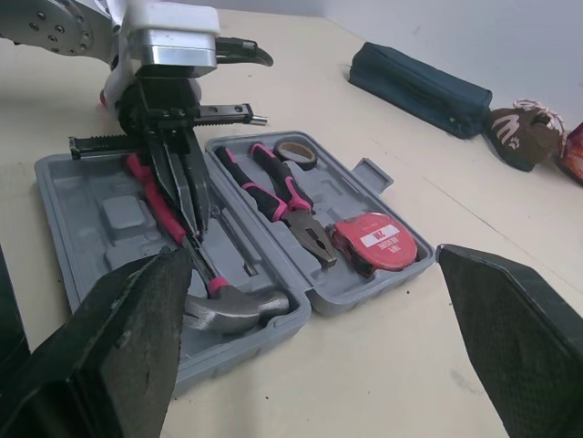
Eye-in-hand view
Query: If I drew a straight line from the surface at (234, 109) to the surface at (403, 336), how long would it be, in centimetres?
Result: ~20.8 centimeters
Query: How far away does the surface at (434, 119) sit from the point where this was shot, in centimetres?
Result: ~57.6 centimeters
Query: Straight-line distance, the surface at (434, 119) to the surface at (185, 213), in centimetres?
Result: ~48.0 centimeters
Query: Estimate how far from the lens the surface at (281, 416) is. Answer in centimetres.
Result: ~18.8 centimeters
Query: closest to cam between the surface at (210, 176) and the surface at (185, 213)?
Result: the surface at (185, 213)
Query: From where this photo was taken, how far away is the surface at (65, 274), in centimetres?
Result: ~20.1 centimeters
Query: Find the distance between the surface at (234, 109) and the camera. Answer in centimetres.
Result: ~28.3 centimeters
